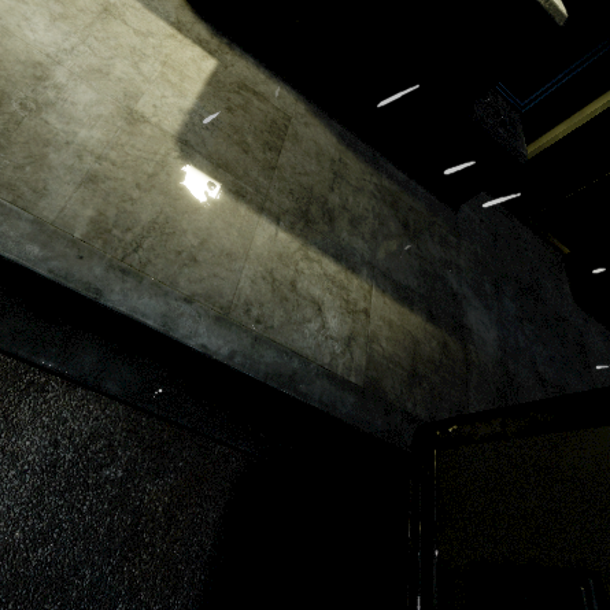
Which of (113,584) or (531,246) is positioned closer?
(113,584)

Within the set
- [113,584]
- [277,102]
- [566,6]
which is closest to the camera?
[113,584]

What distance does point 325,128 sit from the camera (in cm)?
475

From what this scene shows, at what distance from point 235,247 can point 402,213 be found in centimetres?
239

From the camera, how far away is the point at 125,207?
2848 mm

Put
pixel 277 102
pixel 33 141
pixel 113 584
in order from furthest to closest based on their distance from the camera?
pixel 277 102 → pixel 33 141 → pixel 113 584

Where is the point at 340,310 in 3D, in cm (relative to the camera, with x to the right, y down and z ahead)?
(28, 4, 373)

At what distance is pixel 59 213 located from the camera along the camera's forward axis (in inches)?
100

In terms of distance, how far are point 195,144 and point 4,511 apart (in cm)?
279

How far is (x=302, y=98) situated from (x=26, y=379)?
3.89 metres

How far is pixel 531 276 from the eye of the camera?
6303 mm

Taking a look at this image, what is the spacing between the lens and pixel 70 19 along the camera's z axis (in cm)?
320

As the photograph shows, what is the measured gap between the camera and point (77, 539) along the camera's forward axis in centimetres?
221

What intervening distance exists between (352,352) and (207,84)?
2.72 metres

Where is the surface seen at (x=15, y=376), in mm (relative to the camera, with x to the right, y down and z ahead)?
(-1617, 398, 2308)

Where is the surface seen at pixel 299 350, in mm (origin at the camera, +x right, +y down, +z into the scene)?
(-54, 333, 3286)

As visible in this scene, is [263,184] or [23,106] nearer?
[23,106]

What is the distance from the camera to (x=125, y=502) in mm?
2417

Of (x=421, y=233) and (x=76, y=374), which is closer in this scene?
(x=76, y=374)

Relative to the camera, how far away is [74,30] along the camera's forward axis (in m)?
3.18

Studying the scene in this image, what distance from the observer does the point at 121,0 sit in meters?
3.62

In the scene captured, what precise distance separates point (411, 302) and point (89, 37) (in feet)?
11.8

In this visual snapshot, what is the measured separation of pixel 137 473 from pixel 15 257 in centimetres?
142
